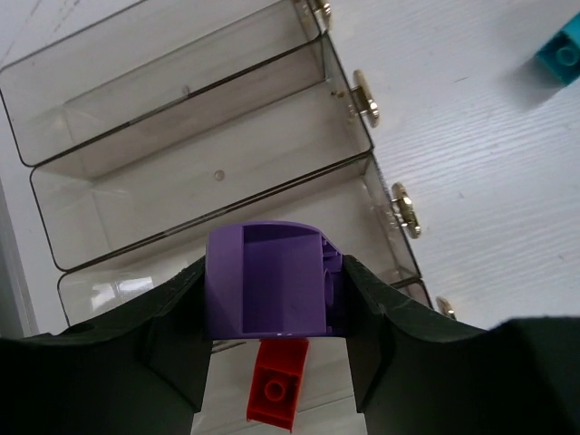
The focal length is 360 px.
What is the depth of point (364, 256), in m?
0.269
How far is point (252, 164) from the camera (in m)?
0.284
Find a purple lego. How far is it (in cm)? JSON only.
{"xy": [273, 271], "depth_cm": 10.6}
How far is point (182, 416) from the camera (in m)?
0.097
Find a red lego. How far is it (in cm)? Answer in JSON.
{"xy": [278, 371], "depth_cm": 23.1}
